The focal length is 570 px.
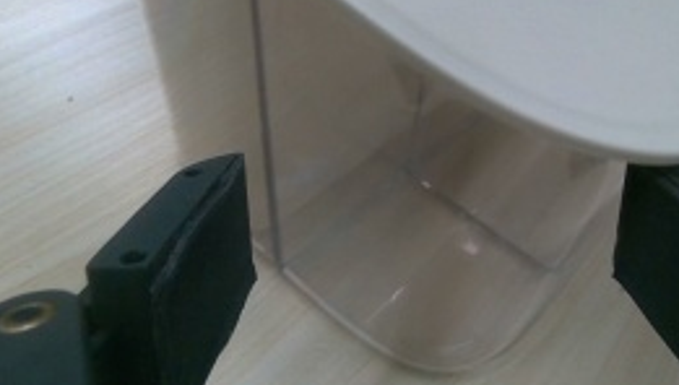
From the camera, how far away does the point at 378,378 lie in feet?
0.576

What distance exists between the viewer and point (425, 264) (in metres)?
0.201

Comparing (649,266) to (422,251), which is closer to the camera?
(649,266)

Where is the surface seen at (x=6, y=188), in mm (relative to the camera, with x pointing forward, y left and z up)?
(213, 120, 2)

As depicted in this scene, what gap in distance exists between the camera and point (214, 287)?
0.088 metres

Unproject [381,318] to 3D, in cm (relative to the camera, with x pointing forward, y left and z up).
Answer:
(18.7, -1.4, -4.1)

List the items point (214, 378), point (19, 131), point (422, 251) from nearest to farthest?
point (214, 378) < point (422, 251) < point (19, 131)

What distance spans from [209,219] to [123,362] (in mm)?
22

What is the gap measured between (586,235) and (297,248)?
11.0 cm

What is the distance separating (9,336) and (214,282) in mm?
29

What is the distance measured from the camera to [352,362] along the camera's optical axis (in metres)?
0.178

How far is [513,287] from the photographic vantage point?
197 mm

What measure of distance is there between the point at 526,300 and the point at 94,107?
189 mm

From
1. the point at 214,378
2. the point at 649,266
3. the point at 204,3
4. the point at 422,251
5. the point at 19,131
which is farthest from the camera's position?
the point at 19,131

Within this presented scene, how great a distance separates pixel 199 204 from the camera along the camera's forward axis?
85 mm

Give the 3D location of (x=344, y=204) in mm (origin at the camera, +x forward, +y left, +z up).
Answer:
(215, -2, -4)

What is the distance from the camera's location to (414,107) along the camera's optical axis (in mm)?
232

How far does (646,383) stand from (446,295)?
0.226 feet

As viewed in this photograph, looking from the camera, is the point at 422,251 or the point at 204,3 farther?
the point at 422,251

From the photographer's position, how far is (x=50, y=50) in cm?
26.4

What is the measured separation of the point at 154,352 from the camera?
0.235 feet

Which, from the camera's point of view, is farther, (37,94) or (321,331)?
(37,94)
